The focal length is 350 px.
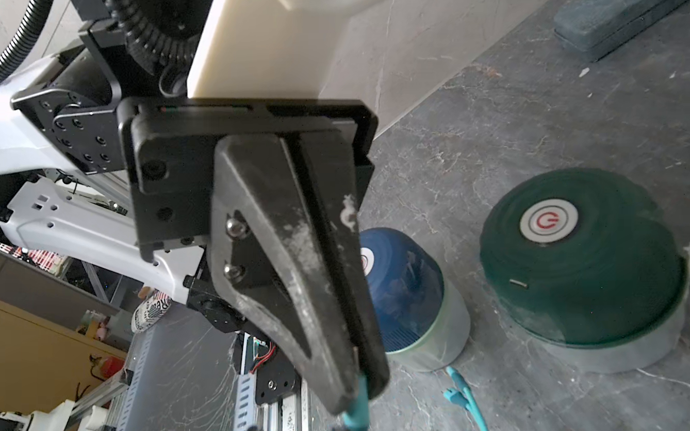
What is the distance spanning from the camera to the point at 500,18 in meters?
0.577

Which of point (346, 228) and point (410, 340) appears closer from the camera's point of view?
point (346, 228)

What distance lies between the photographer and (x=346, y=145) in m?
0.127

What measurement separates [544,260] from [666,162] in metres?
0.185

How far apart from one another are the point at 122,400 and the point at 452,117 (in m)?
0.794

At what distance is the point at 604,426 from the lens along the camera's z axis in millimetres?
230

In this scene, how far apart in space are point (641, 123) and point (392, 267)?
9.73 inches

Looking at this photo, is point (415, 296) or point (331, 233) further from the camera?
point (415, 296)

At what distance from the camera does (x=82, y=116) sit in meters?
0.182

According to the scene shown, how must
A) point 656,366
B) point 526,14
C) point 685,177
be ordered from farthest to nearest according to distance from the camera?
point 526,14 > point 685,177 > point 656,366

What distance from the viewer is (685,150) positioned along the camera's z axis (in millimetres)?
298

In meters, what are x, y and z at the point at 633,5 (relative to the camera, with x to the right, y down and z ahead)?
(0.251, -0.171, 0.360)

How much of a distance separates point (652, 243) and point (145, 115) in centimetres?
22.4

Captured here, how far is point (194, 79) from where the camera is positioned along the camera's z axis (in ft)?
0.380

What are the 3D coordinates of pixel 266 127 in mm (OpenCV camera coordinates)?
(-28, -28, 118)

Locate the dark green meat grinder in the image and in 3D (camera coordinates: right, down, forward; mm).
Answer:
(573, 255), at (111, 20, 187)

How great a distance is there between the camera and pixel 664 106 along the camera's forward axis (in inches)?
12.87

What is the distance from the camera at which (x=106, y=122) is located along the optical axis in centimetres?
18.3
